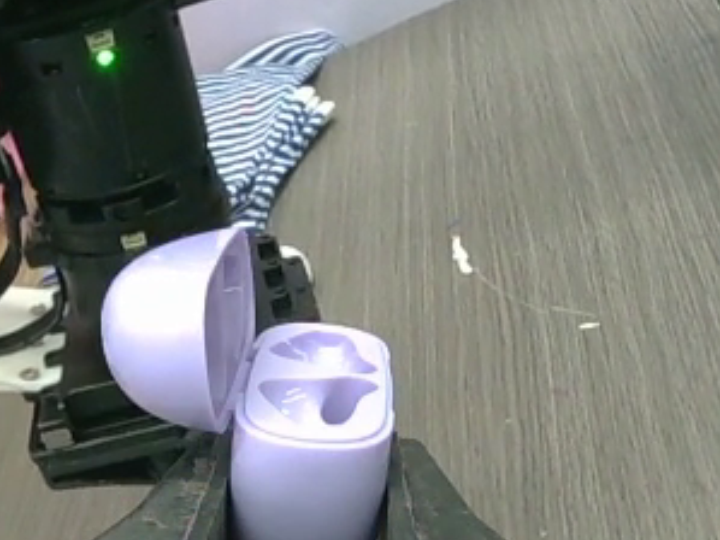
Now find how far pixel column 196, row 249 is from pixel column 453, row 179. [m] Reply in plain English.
Measured point to point, pixel column 453, row 179 and pixel column 196, row 249 are 0.400 meters apart.
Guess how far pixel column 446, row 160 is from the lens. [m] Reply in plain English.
The distance between the lens and pixel column 446, row 160 is 0.537 meters.
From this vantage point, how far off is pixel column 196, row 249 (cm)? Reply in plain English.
From where the picture was taken, pixel column 196, row 249 is about 12.8 centimeters away.
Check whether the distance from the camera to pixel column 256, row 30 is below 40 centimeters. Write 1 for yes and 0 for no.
0
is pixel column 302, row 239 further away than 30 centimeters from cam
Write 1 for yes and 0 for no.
1
